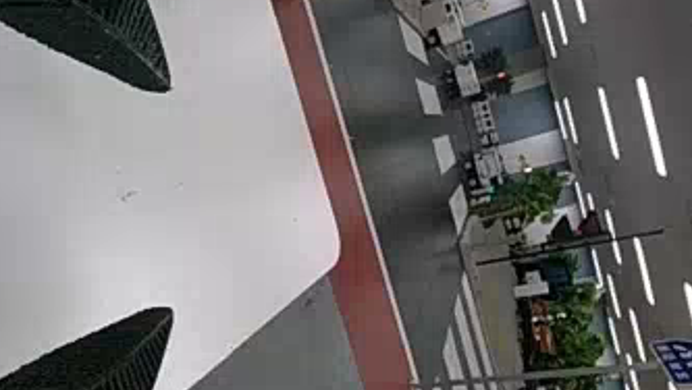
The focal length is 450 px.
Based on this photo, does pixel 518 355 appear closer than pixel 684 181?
No

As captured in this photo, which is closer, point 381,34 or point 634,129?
point 381,34

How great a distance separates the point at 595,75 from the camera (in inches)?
315.96

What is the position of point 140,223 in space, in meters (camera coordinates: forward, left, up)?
(0.306, 0.140, -0.019)

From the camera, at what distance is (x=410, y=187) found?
482.8 centimetres

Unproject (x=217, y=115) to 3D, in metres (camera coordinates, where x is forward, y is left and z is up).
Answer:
(0.418, 0.119, 0.074)

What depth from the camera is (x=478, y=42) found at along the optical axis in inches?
575.89

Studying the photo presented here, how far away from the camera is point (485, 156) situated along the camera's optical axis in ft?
31.306

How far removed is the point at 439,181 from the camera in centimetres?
648.8

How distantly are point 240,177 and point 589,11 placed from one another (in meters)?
8.574

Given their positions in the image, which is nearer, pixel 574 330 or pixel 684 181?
pixel 684 181

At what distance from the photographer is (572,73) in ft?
33.203

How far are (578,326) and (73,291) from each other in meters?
13.765

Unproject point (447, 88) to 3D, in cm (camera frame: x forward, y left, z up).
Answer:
(1036.6, -233.9, 246.0)

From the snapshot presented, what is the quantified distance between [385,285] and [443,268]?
2099 mm

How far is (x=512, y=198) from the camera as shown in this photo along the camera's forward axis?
29.178ft

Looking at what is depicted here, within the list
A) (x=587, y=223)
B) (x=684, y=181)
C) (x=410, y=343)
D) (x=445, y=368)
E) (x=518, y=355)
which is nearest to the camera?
(x=410, y=343)

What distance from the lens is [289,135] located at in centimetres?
54.4

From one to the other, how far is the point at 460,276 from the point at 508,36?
35.708 feet

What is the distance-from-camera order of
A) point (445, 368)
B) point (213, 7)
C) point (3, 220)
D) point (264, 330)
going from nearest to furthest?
point (3, 220)
point (213, 7)
point (264, 330)
point (445, 368)

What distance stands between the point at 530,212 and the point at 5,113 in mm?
9266

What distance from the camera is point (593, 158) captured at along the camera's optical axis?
33.606 feet

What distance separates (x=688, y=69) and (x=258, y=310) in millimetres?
5185
